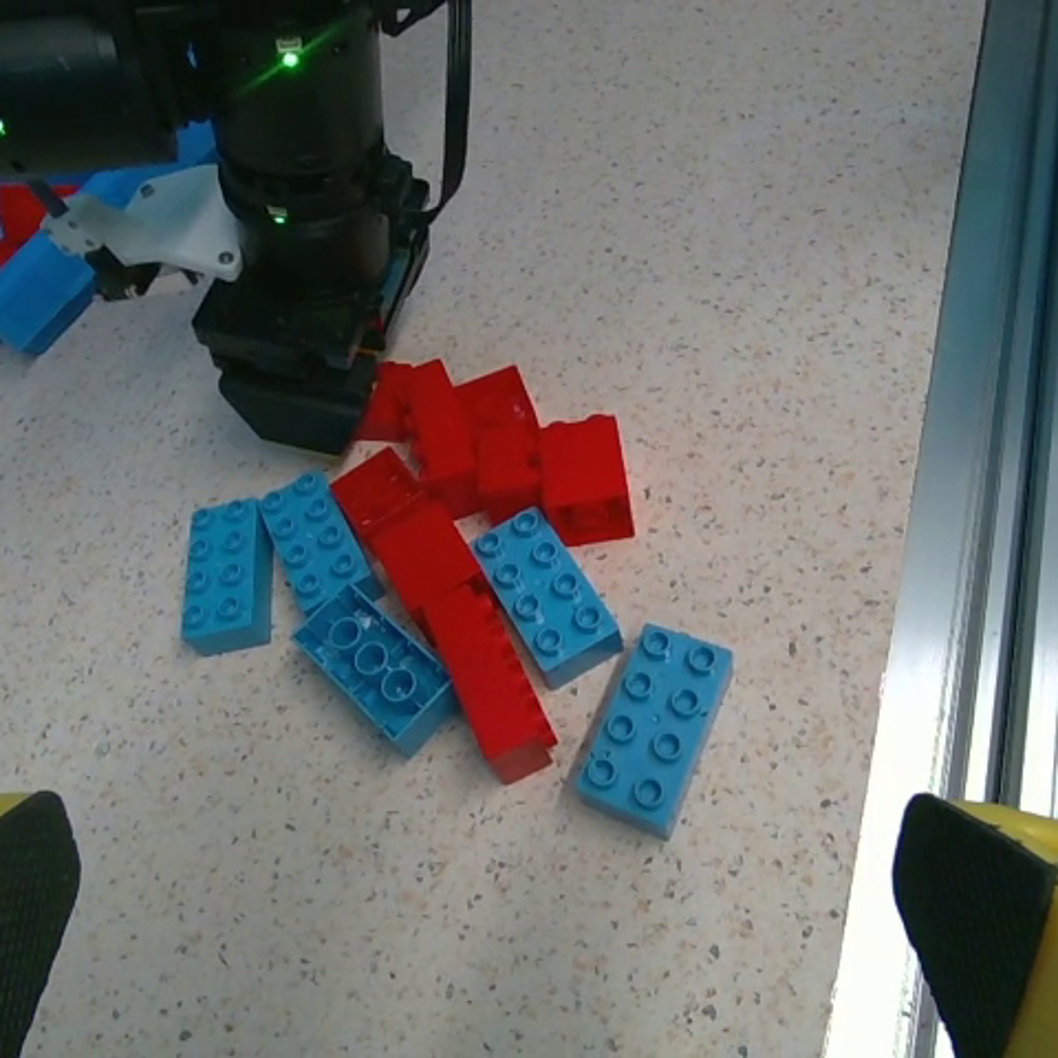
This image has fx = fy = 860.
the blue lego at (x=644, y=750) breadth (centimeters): 3.3
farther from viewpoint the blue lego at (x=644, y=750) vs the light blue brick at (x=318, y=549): light blue brick
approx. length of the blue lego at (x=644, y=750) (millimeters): 65
